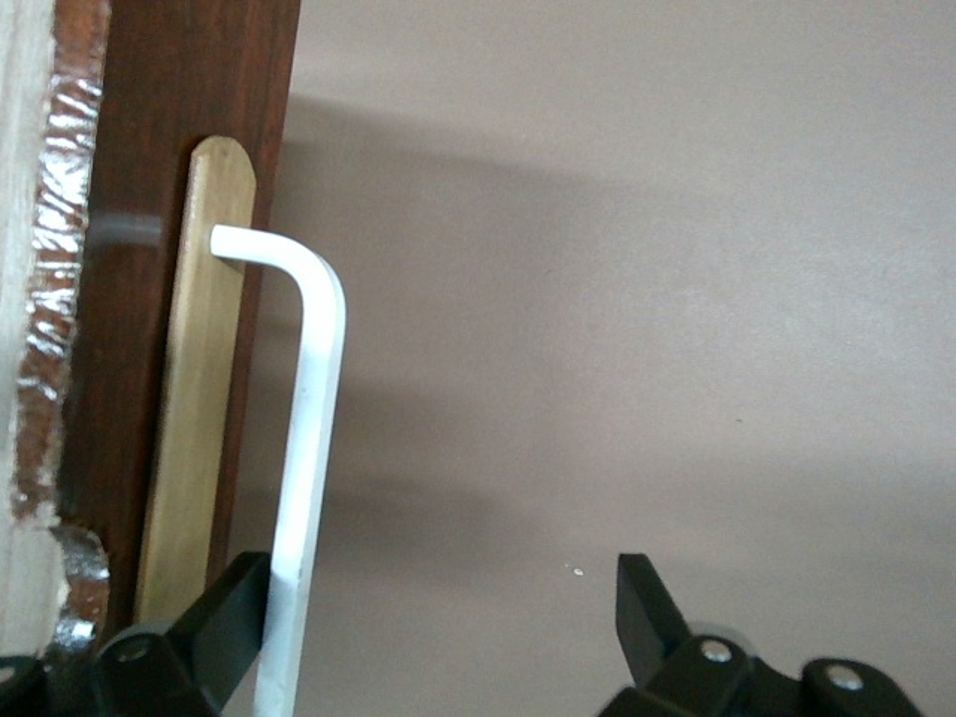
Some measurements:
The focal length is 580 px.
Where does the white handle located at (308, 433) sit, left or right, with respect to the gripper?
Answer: left
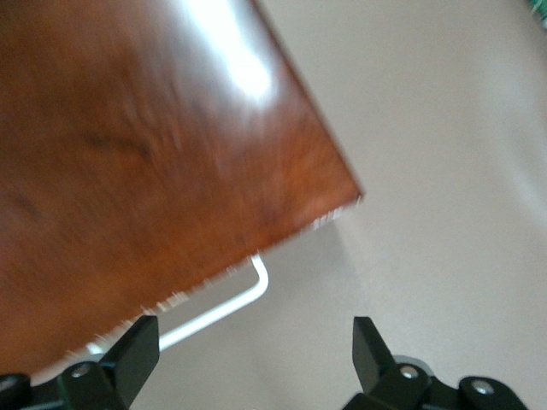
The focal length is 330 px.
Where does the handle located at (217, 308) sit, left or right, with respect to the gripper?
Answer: left
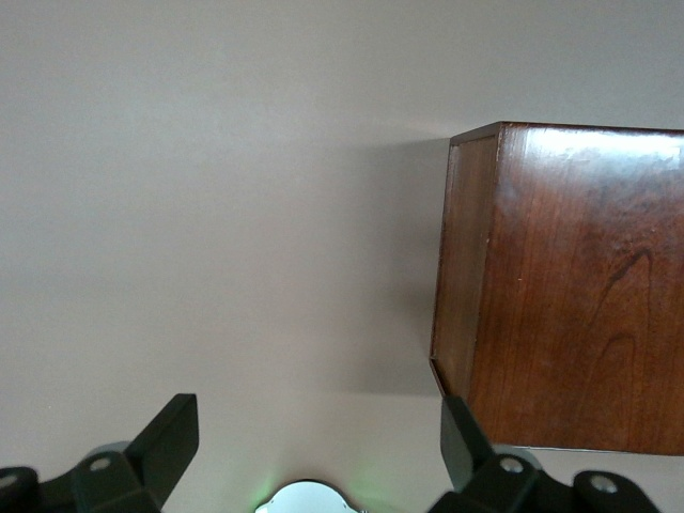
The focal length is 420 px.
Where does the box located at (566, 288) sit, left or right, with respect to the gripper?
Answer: right
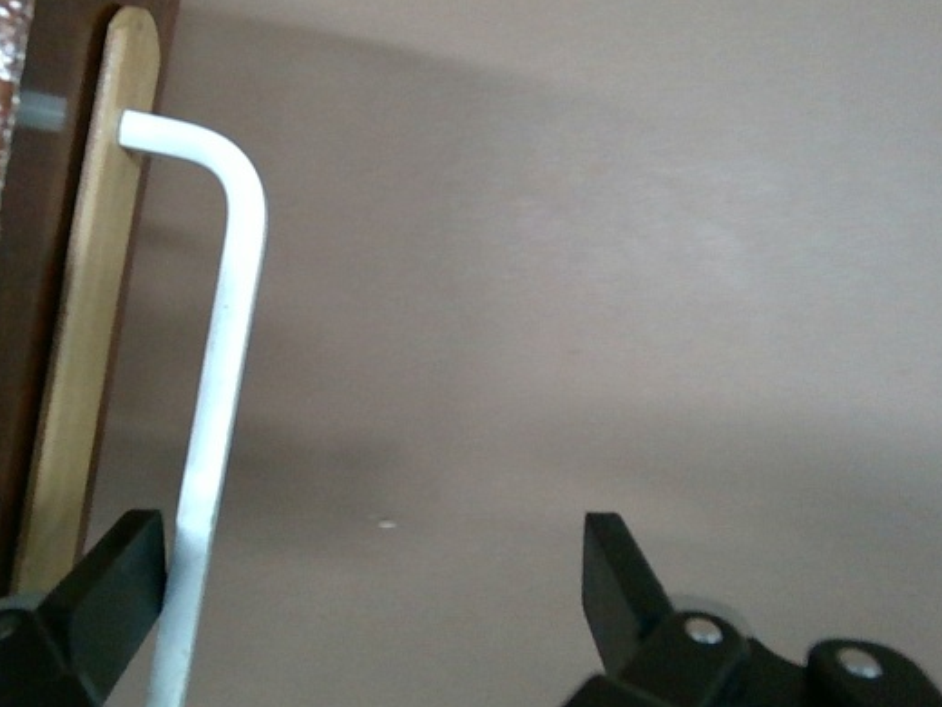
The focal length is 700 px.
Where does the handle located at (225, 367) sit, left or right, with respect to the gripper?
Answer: left
